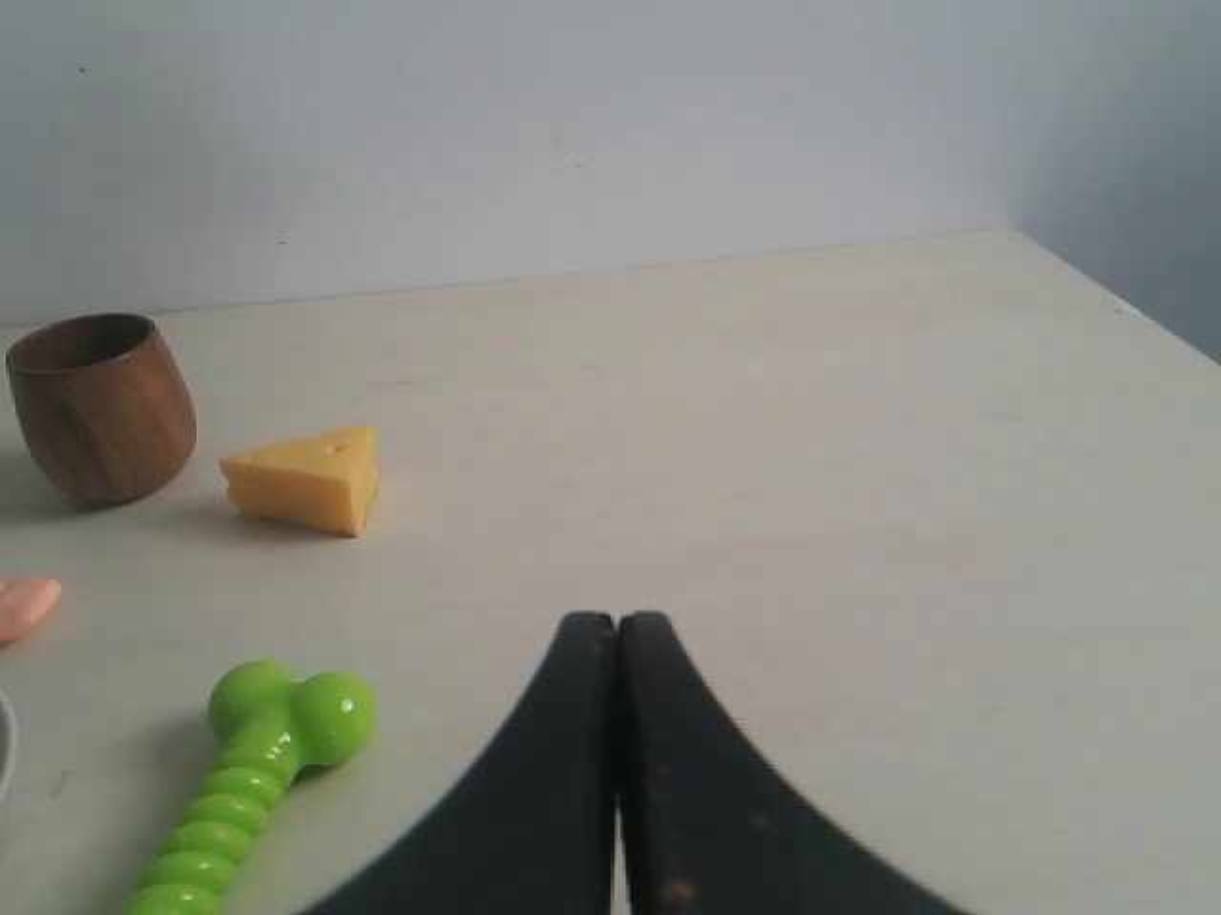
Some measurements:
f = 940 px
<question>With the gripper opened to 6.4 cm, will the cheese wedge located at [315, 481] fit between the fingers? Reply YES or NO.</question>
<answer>YES</answer>
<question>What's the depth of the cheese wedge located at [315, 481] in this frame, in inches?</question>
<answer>approx. 16.7 in</answer>
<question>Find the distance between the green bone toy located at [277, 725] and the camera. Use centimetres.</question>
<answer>approx. 31.0 cm</answer>
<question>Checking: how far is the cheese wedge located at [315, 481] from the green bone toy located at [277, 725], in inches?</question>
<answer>approx. 5.4 in</answer>
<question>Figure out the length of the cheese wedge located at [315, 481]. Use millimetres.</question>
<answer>approx. 68 mm</answer>
